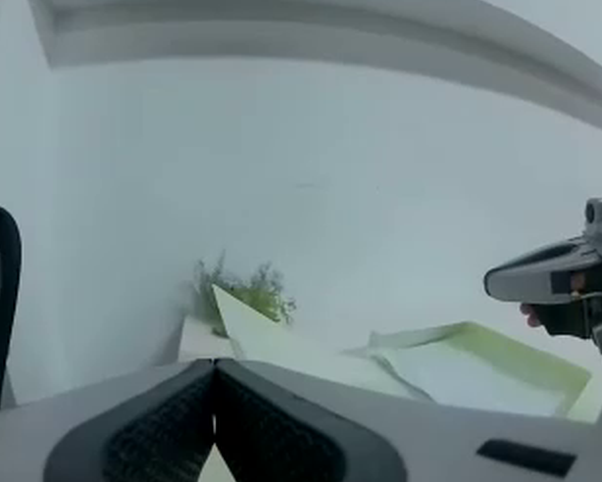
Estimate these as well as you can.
<question>Say which is nearer to the lens: the point at column 4, row 149 or the point at column 404, row 12.</question>
<answer>point at column 4, row 149</answer>
<question>Would you say the point at column 397, row 232 is behind the point at column 324, row 59, depth-wise, from the camera's view? Answer yes or no.</question>
<answer>yes</answer>
<question>Report the point-to-point distance between the point at column 385, row 328 and the point at column 404, row 12. In mm, please.</question>
<answer>802</answer>
<question>How far off is the point at column 314, row 267 from whoever took this picture? In mm, please.</question>
<answer>697</answer>
